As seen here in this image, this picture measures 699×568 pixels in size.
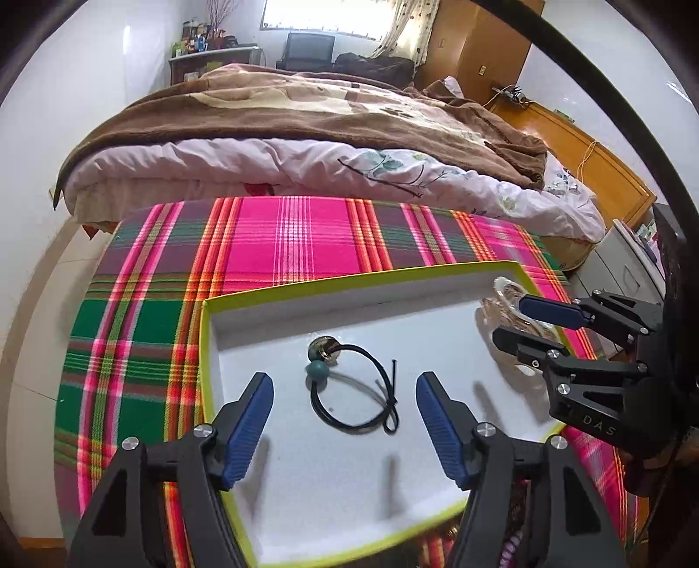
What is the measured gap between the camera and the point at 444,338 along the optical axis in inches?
7.78

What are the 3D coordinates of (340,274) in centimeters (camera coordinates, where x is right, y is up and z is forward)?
(-0.5, 2.6, 22.0)

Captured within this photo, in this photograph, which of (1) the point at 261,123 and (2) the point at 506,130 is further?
(2) the point at 506,130

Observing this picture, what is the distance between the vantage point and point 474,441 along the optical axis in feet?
0.236

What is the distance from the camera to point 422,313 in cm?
20.8

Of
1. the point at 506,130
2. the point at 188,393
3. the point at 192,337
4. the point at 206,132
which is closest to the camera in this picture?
the point at 188,393

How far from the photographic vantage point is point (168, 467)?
0.060 meters

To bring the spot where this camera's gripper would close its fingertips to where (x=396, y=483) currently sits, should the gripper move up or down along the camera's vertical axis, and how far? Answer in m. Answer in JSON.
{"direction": "down", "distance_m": 0.069}

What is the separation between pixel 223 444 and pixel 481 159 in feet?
3.204

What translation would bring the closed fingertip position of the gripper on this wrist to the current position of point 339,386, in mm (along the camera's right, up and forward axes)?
(-4, -15, 31)

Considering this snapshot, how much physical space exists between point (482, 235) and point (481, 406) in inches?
8.95

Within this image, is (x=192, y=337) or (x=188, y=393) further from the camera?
(x=192, y=337)

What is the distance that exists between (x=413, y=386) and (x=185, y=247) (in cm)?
21.9

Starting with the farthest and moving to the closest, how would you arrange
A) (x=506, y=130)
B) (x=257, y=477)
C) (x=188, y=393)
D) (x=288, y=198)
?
(x=506, y=130) → (x=288, y=198) → (x=188, y=393) → (x=257, y=477)

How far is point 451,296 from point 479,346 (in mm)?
50

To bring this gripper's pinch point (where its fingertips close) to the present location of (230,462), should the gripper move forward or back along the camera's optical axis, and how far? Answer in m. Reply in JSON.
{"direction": "back", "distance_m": 0.063}

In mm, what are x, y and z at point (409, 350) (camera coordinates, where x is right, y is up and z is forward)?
(45, -32, 186)

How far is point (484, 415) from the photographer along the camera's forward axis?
0.542ft

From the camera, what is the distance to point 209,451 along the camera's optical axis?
0.068 metres

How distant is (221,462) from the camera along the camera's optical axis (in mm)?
66

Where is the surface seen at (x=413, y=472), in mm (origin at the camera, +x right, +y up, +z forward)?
(40, -100, 136)

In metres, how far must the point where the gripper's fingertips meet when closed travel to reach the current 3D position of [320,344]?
0.034

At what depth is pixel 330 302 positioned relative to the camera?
0.182m

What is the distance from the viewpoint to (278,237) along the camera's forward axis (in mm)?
232

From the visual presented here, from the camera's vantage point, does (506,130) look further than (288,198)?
Yes

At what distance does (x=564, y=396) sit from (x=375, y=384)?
115 mm

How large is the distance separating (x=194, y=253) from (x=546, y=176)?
4.381ft
